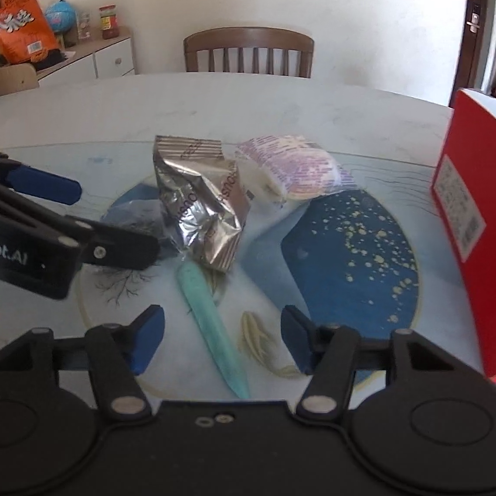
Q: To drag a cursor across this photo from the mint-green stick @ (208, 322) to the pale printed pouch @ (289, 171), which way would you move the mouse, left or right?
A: Right
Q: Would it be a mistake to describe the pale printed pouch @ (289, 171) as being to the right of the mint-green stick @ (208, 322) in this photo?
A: No
